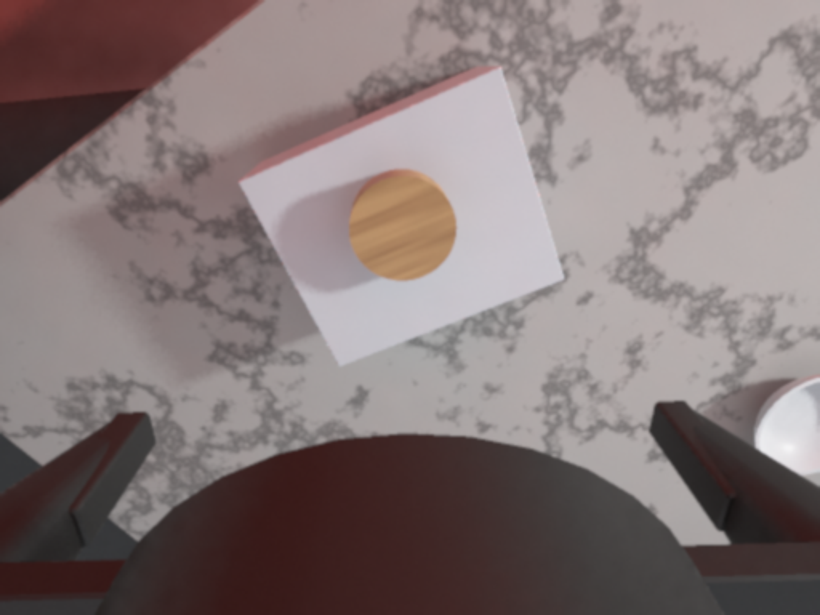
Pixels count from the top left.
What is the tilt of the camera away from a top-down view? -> 25°
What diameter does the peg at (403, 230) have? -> 1.9 in
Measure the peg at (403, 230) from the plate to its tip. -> 0.7 in
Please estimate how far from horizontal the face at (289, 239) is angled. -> 0°
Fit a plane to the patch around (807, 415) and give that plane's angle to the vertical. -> 90°
